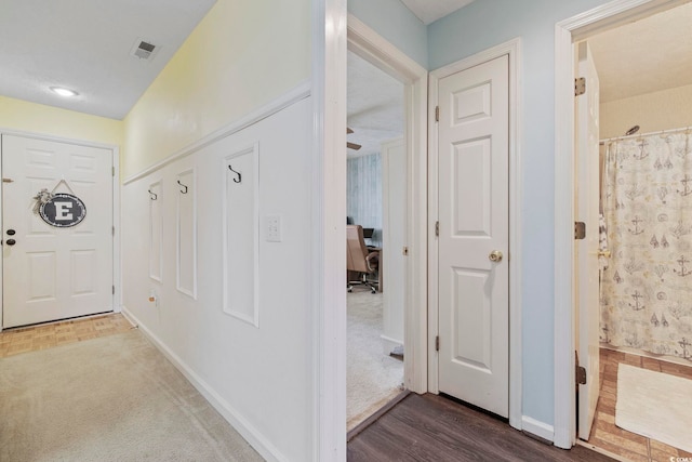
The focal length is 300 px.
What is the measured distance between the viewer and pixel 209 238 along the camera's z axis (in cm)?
179

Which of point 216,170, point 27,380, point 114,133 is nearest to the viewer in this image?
point 216,170

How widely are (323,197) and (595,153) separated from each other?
1.66 m

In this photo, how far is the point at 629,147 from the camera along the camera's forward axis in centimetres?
253

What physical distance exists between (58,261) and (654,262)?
225 inches

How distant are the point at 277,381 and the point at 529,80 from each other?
6.15 feet

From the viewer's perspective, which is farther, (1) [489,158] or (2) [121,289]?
(2) [121,289]

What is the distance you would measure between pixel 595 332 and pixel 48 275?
4.86 metres

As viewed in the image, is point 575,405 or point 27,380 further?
point 27,380

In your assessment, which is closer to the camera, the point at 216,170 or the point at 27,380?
the point at 216,170

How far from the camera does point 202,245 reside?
186 centimetres

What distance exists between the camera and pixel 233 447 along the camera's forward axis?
143 centimetres

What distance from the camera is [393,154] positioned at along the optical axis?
2.45 m

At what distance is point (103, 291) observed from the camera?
3.57m

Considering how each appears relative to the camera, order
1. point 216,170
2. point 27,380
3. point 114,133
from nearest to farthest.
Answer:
1. point 216,170
2. point 27,380
3. point 114,133

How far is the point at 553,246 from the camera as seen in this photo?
56.6 inches

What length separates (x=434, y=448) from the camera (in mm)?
1410

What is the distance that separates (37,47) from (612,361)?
490 cm

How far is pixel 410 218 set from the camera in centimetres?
189

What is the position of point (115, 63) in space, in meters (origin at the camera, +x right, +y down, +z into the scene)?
(-1.84, -1.34, 2.38)

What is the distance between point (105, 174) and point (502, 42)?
165 inches

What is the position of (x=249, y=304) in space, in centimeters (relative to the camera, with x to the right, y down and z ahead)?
(-48, 36, 147)

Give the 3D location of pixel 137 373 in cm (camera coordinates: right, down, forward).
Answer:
(-149, 102, 214)
